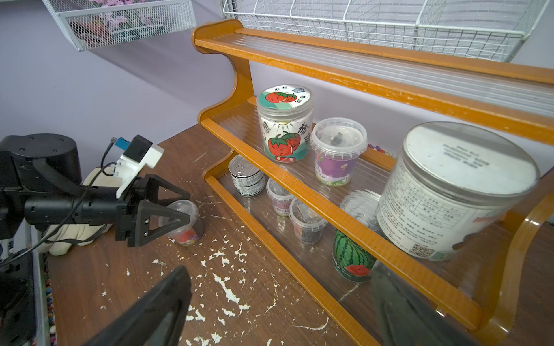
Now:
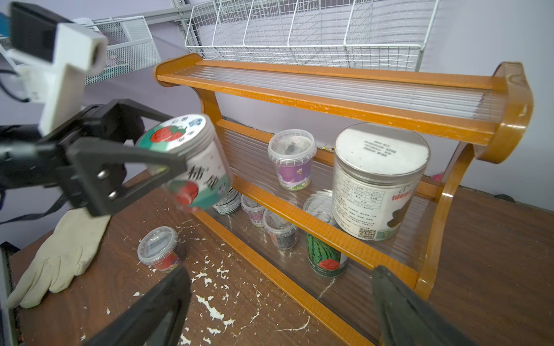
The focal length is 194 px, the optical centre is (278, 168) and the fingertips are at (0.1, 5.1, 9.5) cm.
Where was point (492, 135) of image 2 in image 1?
out of view
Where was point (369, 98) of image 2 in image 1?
[460, 91]
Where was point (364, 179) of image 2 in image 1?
[446, 192]
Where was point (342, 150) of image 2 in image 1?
[416, 152]
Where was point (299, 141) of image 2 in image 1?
[347, 133]
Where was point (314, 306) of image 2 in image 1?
[335, 309]
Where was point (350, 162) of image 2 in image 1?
[429, 168]
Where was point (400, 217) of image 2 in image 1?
[469, 240]
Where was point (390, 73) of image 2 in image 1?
[483, 63]
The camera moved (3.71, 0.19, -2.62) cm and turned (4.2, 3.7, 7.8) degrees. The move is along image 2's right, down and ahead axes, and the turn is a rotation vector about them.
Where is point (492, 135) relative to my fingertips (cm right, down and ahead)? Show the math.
Same point in image 1: out of view, so can't triangulate
Depth by eye ≈ 12.0 cm
Right of the camera ≈ 13.3 cm
Down from the camera ≈ -1.8 cm
From the fingertips = (right, down, depth) − fingertips = (13.3, -1.8, 12.0) − (0.1, 5.1, 9.5) = (13.2, -6.9, 2.5) cm
Between the fingers? no
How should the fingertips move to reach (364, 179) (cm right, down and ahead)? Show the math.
Same point in image 1: (446, 192)
Lens distortion: small
Corrected for the turn = (446, 192) rotated by (-4.2, -3.7, -7.8) degrees = (429, 184)
Shift in x = 429 − 364 = 65 px
Pixels from centre = 429 − 278 = 151 px
Depth = (focal length × move right − pixels from centre × move ahead) ÷ shift = (194 × 3.71 − 151 × (-2.62)) ÷ 65 = (719.74 − (-395.62)) ÷ 65 = 1115.36 ÷ 65 = 17.2 cm
Right of the camera = (x − centre x) × depth ÷ focal length = (364 − 278) × 17.2 ÷ 194 = 7.6 cm
Down from the camera = (y − centre y) × depth ÷ focal length = (179 − 168) × 17.2 ÷ 194 = 1.0 cm
From the fingertips = (right, down, depth) − fingertips = (7.6, 1.0, 17.2) − (0.1, 5.1, 9.5) = (7.5, -4.1, 7.7) cm
Between the fingers? no
